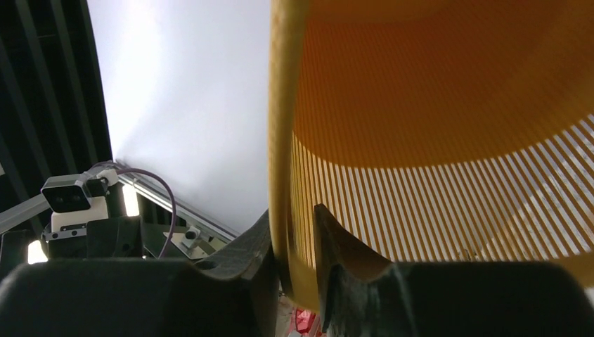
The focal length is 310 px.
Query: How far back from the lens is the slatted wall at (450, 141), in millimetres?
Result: 215
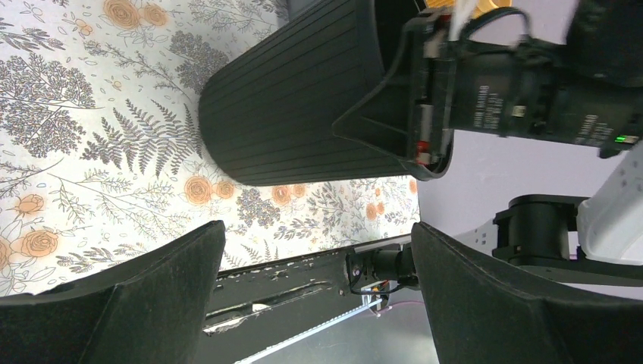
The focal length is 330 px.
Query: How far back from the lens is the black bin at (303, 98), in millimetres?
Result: 308
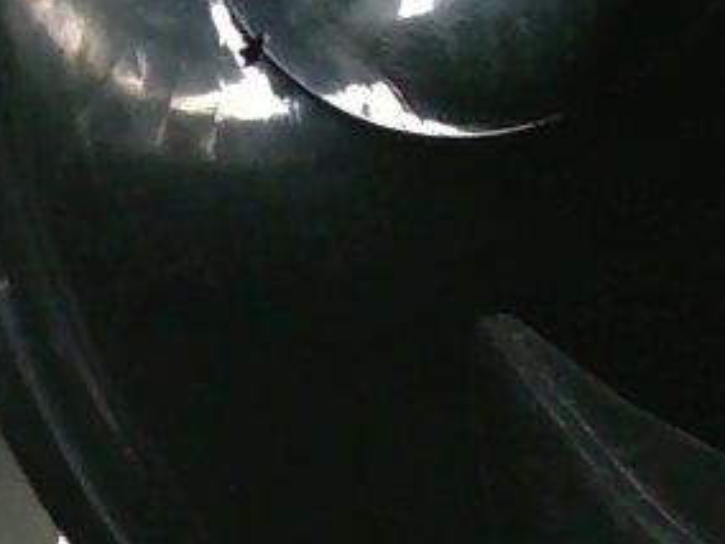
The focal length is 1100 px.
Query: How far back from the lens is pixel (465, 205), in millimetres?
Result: 200
